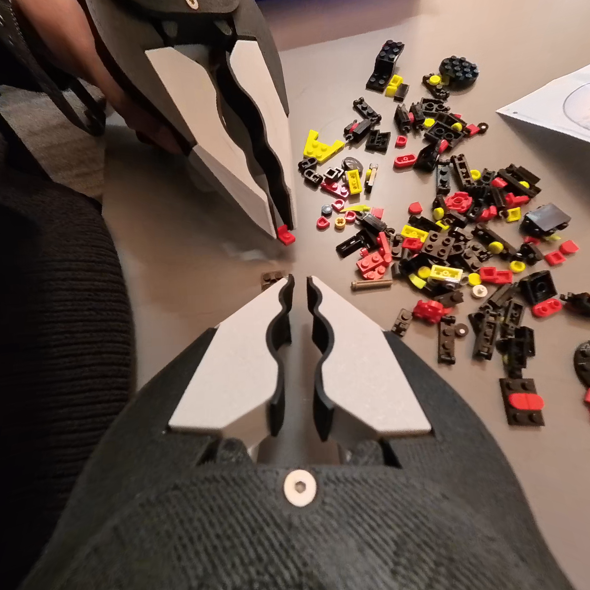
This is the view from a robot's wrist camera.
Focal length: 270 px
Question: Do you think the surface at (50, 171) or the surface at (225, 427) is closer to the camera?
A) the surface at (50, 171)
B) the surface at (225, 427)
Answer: B) the surface at (225, 427)

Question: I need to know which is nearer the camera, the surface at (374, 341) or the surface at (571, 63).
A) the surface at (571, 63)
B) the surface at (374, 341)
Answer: B) the surface at (374, 341)

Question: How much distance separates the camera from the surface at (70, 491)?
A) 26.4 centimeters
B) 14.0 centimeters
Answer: B) 14.0 centimeters

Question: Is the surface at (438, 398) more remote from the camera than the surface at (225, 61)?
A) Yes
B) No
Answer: B) No

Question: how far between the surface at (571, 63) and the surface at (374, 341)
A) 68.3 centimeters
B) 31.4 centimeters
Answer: B) 31.4 centimeters

